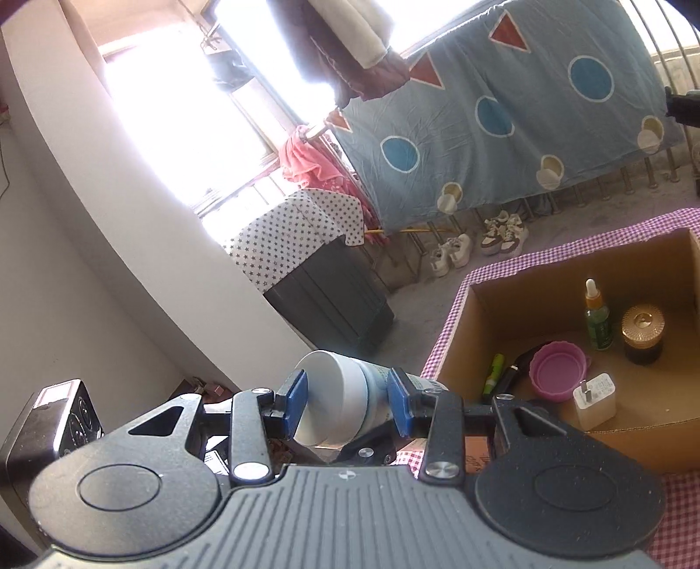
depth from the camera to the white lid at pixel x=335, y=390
134 mm
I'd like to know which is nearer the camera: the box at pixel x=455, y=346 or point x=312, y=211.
the box at pixel x=455, y=346
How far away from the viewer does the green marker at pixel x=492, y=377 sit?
378 mm
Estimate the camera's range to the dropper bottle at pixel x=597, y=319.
283 mm
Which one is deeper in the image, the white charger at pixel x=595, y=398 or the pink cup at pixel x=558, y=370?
the pink cup
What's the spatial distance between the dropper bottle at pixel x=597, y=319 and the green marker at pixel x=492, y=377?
152 mm
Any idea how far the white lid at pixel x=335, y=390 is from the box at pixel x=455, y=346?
243 mm
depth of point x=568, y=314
340 mm
